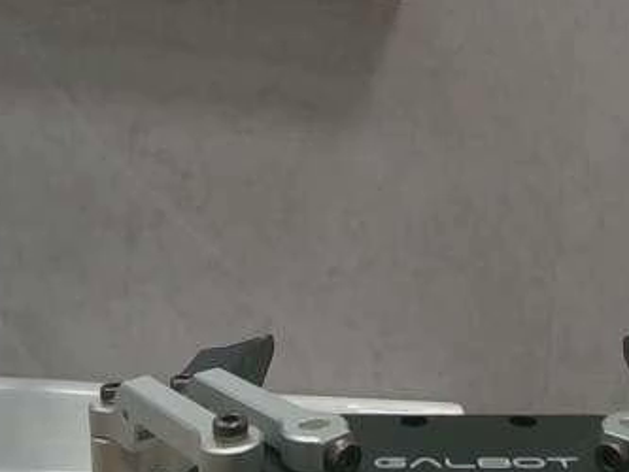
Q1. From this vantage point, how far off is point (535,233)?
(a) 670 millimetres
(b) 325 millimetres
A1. a

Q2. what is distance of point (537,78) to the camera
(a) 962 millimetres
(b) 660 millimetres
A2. b

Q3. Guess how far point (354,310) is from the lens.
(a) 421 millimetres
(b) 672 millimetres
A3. b

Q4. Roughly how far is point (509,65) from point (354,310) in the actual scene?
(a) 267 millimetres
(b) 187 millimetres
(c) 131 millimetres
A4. a

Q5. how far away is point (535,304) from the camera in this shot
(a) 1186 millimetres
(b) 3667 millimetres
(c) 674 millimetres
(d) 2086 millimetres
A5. c

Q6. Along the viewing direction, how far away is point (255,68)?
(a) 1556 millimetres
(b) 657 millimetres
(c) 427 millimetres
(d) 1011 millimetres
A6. b

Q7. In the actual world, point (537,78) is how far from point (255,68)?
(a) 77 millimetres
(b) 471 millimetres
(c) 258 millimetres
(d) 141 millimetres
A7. c

